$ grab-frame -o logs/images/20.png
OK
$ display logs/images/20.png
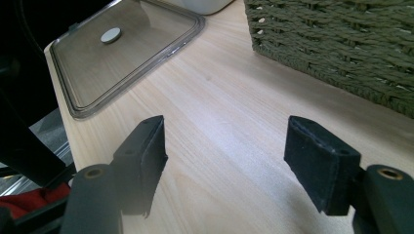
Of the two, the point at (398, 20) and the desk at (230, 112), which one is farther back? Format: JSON {"result": "desk at (230, 112)"}
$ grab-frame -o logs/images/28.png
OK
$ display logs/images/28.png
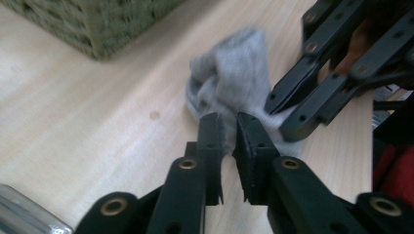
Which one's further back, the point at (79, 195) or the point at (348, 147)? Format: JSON {"result": "point at (348, 147)"}
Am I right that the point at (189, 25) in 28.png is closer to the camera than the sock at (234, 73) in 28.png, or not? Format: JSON {"result": false}
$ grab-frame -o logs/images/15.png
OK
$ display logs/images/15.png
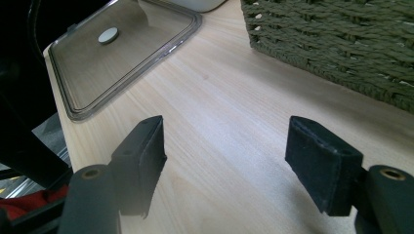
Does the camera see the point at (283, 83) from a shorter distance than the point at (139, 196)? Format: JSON {"result": false}
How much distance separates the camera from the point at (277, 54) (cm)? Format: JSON {"result_cm": 17.8}
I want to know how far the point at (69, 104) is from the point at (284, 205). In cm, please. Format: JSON {"result_cm": 25.9}
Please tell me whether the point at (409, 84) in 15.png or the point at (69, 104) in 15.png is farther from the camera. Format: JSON {"result": "point at (69, 104) in 15.png"}
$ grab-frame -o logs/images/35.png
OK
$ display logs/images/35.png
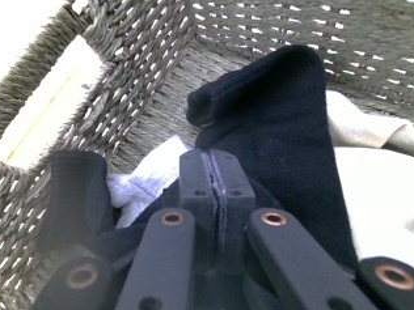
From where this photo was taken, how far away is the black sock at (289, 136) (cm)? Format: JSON {"result_cm": 15.2}
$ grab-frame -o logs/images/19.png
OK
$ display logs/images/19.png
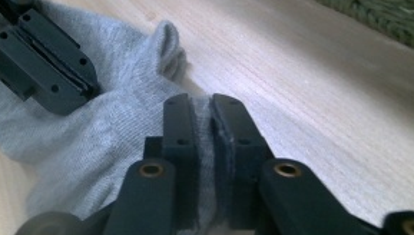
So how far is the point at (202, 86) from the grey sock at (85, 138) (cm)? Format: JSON {"result_cm": 5.1}
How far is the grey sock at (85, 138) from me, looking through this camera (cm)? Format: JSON {"result_cm": 9.7}
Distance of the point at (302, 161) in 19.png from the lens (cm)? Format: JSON {"result_cm": 10.5}
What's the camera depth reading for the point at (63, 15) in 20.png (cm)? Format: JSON {"result_cm": 103.0}
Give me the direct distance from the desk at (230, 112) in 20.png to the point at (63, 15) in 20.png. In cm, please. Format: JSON {"result_cm": 121.9}
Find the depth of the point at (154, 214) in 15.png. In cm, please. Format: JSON {"result_cm": 14.2}
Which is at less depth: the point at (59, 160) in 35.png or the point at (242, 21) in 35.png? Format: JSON {"result": "point at (59, 160) in 35.png"}
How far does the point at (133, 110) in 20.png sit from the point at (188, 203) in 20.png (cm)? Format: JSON {"result_cm": 11.9}
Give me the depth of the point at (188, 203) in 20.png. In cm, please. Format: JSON {"result_cm": 14.1}
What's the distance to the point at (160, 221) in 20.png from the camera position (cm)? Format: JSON {"result_cm": 14.1}
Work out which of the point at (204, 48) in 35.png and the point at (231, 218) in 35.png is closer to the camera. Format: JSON {"result": "point at (231, 218) in 35.png"}
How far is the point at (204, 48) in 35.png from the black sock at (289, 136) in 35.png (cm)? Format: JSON {"result_cm": 12.9}
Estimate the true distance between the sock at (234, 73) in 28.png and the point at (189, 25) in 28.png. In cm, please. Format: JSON {"result_cm": 11.2}
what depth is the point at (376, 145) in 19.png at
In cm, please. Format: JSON {"result_cm": 10.2}
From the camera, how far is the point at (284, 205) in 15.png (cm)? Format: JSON {"result_cm": 11.7}
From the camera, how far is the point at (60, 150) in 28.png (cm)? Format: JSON {"result_cm": 10.7}
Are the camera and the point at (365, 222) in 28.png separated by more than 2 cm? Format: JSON {"result": true}
